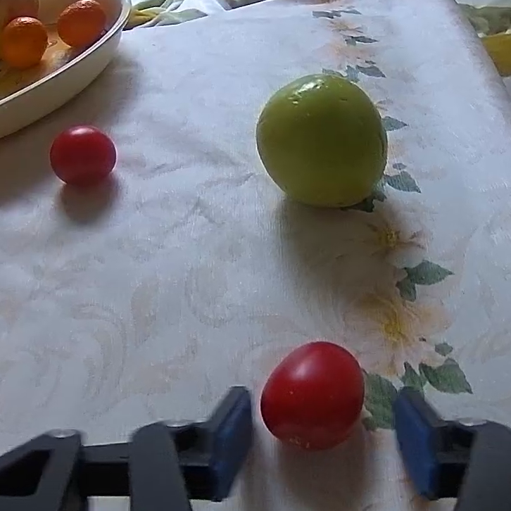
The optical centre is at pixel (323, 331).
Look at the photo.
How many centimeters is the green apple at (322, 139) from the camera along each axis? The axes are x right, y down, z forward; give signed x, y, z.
0.1, -5.2, 19.1
